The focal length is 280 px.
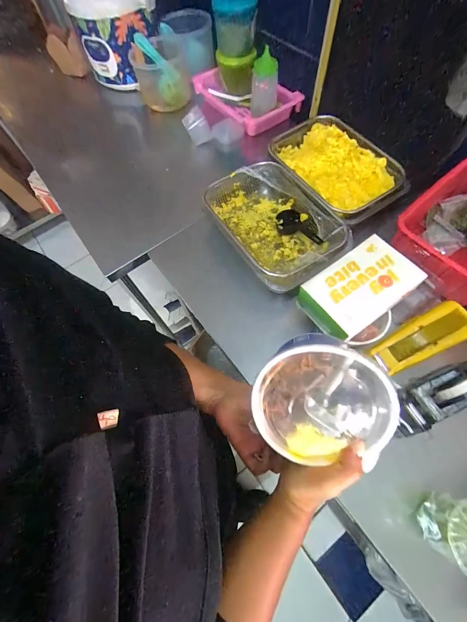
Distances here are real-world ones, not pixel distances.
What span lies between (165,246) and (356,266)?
18.30 inches

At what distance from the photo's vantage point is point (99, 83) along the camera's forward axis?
3.386 feet

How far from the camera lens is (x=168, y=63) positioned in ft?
2.814

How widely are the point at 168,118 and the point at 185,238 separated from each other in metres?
0.605

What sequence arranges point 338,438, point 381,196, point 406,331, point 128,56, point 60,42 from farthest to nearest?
1. point 60,42
2. point 128,56
3. point 381,196
4. point 406,331
5. point 338,438

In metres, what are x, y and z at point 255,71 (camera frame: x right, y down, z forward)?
(0.059, -0.639, 0.738)

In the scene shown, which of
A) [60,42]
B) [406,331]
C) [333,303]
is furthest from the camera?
[60,42]

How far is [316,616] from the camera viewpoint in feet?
3.486

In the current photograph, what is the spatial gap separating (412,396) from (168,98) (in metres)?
1.131

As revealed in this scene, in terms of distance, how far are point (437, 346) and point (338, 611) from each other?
1226 mm

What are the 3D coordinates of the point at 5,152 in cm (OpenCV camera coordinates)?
(-135.3, -93.9, 164.4)

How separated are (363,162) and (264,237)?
0.306m

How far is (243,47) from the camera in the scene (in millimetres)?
948

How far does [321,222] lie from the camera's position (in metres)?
0.596

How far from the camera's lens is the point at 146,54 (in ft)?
2.949

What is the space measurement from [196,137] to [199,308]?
20.12 inches

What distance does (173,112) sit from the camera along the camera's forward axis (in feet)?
3.219

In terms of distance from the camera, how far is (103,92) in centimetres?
107.1

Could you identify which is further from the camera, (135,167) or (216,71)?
(135,167)

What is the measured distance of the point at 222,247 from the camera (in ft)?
2.301

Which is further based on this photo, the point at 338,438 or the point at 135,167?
the point at 135,167

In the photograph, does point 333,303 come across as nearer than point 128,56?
Yes

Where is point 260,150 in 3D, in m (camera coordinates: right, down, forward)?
(0.086, -0.502, 0.867)
